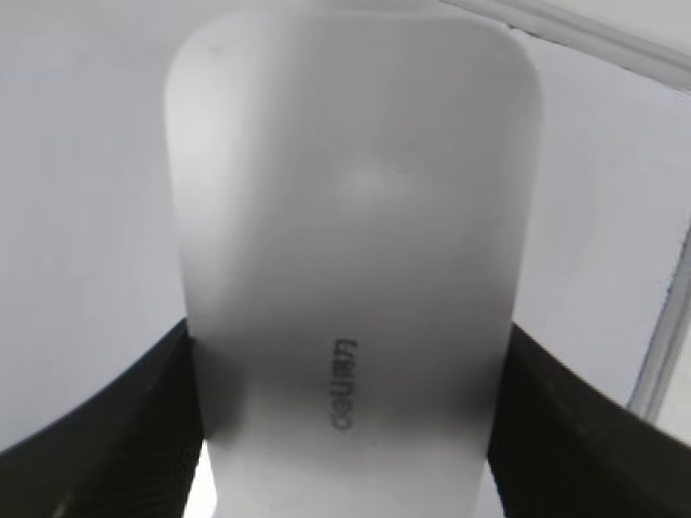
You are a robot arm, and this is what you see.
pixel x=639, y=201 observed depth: 31.4 centimetres
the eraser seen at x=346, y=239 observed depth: 9.8 centimetres
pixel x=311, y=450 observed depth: 12.0 centimetres
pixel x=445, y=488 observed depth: 12.4 centimetres
